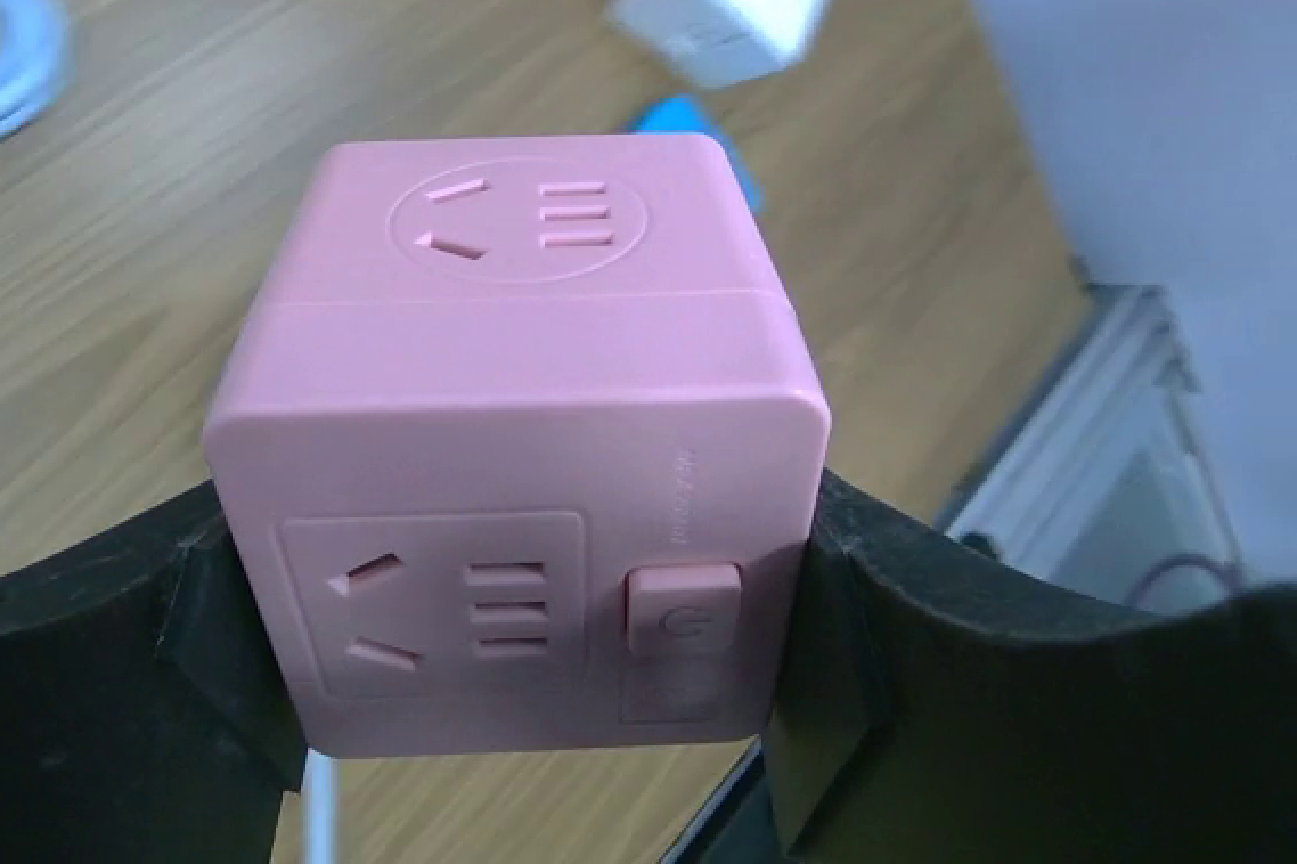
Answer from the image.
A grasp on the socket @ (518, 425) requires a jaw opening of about 0.06m.
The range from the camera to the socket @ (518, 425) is 0.08m.
